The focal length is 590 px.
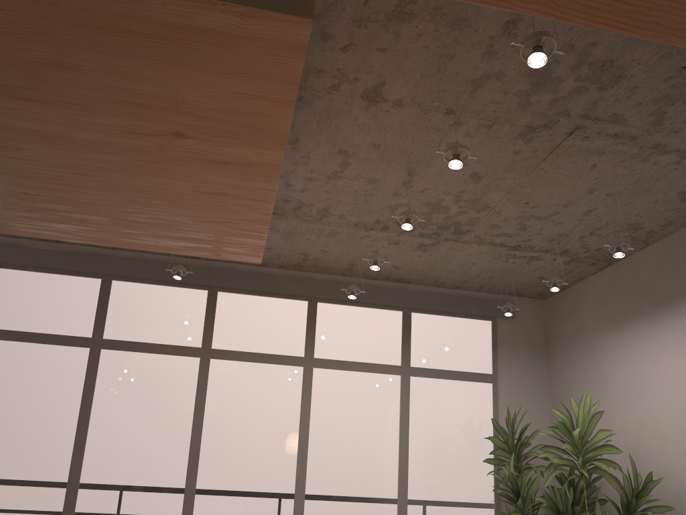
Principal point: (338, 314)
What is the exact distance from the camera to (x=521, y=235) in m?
5.00

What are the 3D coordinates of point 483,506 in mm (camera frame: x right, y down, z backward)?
(1454, 1927, -5951)

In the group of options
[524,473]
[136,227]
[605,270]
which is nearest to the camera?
[136,227]

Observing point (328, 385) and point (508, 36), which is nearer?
point (508, 36)

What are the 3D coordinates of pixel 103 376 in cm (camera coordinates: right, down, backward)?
(-221, 58, -555)

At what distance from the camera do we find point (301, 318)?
6.07 metres

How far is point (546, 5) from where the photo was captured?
6.05ft

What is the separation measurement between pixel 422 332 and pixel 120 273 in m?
3.12

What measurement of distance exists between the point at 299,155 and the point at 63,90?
200 cm

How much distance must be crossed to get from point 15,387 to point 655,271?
571 cm

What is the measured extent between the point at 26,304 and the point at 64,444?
1.37m

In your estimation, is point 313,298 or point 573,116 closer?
point 573,116

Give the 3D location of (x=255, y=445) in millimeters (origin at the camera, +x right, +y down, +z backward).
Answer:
(-797, 1250, -5664)

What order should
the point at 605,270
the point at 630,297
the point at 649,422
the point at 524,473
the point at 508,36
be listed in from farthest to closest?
the point at 524,473 > the point at 605,270 > the point at 630,297 > the point at 649,422 > the point at 508,36

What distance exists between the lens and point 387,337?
620cm

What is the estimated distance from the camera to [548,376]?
646 cm

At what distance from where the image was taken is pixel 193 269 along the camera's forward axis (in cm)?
593

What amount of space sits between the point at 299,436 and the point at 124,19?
14.8 ft

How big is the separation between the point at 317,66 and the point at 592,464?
3.53 metres

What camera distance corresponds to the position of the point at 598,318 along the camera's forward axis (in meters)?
5.68

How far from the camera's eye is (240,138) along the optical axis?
2353 mm

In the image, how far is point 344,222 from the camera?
195 inches
